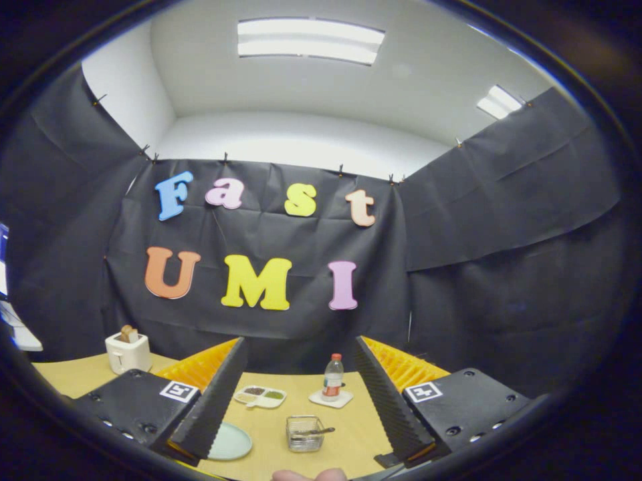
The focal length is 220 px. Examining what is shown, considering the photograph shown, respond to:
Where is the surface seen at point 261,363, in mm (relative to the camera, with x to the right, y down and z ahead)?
(-288, 701, 877)

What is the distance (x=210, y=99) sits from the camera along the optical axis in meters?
1.78

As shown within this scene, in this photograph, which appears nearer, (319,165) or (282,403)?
(282,403)

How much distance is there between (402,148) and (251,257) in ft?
6.99

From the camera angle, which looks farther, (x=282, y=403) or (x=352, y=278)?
(x=352, y=278)

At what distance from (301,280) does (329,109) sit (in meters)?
2.27

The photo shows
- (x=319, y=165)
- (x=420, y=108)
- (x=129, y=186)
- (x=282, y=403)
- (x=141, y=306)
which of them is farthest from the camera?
(x=420, y=108)

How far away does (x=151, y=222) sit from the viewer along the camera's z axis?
1034 mm

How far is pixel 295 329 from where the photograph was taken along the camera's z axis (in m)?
1.01

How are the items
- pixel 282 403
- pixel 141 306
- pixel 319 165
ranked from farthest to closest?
pixel 319 165, pixel 141 306, pixel 282 403

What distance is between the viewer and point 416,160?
2100mm

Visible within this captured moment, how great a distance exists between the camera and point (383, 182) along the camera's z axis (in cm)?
159.8

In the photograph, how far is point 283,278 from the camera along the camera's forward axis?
112.2 centimetres

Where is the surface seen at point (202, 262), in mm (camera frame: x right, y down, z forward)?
(-636, 133, 1038)

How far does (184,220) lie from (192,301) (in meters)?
0.56

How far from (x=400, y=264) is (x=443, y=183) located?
656mm

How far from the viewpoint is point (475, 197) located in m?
0.92

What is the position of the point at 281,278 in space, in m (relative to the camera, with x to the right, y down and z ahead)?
(-0.206, 0.234, 1.117)

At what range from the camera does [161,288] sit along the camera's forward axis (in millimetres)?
898

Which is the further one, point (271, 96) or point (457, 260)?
point (271, 96)

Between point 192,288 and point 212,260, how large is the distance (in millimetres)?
213

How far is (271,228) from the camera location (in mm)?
1229

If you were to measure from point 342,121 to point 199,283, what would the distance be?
7.872ft
